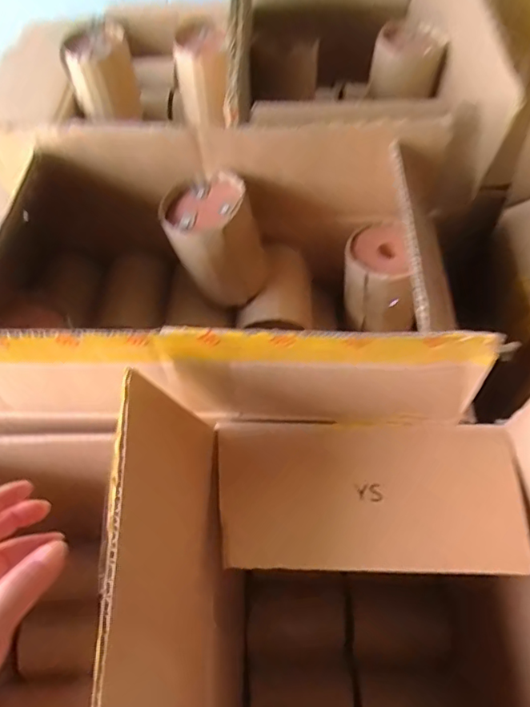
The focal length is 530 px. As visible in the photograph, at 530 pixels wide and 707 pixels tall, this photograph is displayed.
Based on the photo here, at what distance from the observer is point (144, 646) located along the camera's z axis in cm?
35.2

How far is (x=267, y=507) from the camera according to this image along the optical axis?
0.411 metres

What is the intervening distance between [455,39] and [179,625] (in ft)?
2.249

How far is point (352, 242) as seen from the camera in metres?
0.566

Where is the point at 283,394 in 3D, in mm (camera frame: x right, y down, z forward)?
(16, 34, 441)

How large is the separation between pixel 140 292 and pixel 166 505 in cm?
31.4

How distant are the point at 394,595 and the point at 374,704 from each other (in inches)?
4.31

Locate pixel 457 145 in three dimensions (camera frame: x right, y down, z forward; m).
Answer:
(0.190, -0.206, 0.527)

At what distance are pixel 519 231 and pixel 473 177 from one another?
0.073 meters

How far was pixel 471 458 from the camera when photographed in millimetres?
427

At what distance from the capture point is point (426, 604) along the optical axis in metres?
0.591

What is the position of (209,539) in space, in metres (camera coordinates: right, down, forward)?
(-0.043, 0.143, 0.408)

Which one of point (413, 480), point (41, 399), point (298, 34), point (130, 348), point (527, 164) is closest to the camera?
point (130, 348)

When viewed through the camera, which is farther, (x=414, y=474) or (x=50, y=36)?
(x=50, y=36)

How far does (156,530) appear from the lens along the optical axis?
37.7cm

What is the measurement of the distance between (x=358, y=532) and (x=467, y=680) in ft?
0.991

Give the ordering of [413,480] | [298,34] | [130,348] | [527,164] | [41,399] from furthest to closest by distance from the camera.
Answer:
[298,34] > [527,164] > [41,399] > [413,480] > [130,348]

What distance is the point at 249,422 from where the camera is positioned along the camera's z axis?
46.2cm

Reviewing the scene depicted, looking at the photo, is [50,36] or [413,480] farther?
[50,36]

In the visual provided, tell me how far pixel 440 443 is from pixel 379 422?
5.2 centimetres

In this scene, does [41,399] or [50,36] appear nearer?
[41,399]

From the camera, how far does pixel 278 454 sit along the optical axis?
0.441m

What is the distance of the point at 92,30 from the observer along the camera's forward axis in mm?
738
